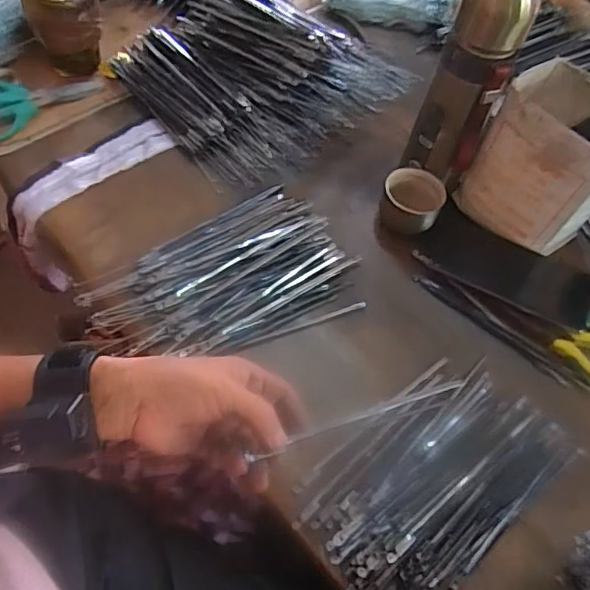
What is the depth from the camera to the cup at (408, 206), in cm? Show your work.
Opposite edges: (413, 167), (413, 236)
Actual size across the line of sight ≈ 7.5 cm
Size in the image = 236 - 167 = 69 px
Focal length ≈ 550 px
Depth = focal length × actual size / size in the image = 550 × 7.5 / 69 = 59.8 cm
